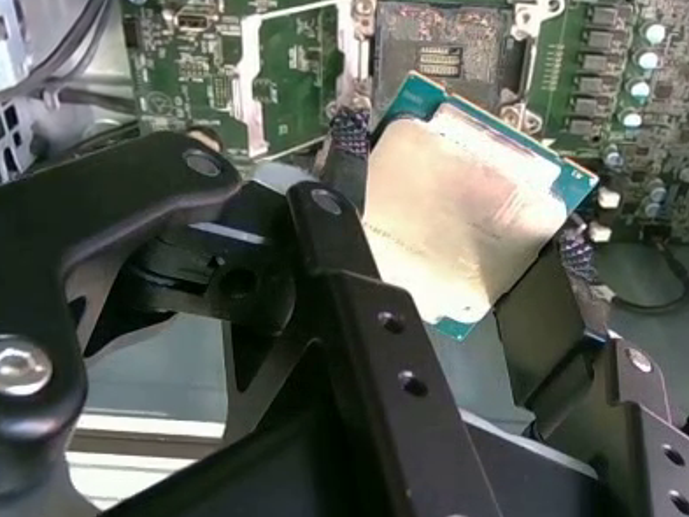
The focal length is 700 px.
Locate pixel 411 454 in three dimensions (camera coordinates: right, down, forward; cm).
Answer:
(0.7, 2.0, 6.9)

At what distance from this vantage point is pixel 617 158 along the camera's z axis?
32.7 centimetres

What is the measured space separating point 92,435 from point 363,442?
0.205m

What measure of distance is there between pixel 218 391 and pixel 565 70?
205mm

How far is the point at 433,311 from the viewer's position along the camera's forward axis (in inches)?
6.21

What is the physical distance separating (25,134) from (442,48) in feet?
0.708

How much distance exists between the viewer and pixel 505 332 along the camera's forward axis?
14.8 cm

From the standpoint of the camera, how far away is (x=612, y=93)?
1.028 ft

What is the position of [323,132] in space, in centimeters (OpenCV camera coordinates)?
(-1.0, -6.1, 33.9)

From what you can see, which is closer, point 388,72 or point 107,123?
point 388,72

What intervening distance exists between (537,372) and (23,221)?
0.305 ft

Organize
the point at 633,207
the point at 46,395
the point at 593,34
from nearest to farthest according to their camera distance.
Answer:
the point at 46,395
the point at 593,34
the point at 633,207

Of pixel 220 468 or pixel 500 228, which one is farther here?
pixel 500 228

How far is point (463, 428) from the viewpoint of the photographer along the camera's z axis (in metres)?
0.076

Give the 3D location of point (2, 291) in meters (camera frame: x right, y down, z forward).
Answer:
(-0.034, 0.003, 0.072)

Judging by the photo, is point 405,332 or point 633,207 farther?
point 633,207

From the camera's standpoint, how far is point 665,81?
308 mm

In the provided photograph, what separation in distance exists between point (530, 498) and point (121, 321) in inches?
2.46

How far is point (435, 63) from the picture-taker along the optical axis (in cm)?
31.3

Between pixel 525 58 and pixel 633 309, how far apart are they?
126mm

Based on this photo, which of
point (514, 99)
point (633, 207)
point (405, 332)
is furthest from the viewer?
point (633, 207)

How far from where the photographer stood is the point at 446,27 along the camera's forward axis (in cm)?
30.2

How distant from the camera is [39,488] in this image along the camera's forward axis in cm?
6.6
